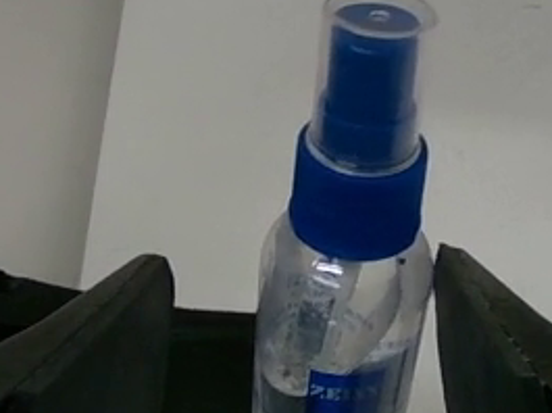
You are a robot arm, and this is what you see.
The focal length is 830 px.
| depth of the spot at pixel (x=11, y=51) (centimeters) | 68.7 |
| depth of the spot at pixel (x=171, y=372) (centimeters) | 18.4 |
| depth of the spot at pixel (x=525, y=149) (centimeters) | 41.8 |
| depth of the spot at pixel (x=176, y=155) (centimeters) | 63.5 |
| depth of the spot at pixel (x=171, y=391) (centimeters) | 18.7 |
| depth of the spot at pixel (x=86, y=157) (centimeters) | 74.9 |
